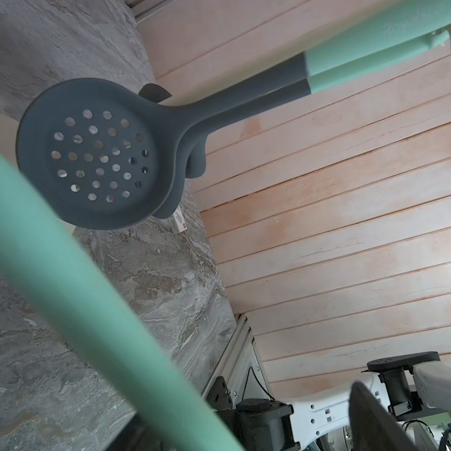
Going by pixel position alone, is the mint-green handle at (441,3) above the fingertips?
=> yes
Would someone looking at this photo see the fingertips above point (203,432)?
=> yes
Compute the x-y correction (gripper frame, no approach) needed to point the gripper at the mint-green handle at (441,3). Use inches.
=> 3.9 inches to the right / 5.0 inches up
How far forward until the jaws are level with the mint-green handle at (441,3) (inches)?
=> about 5.1 inches
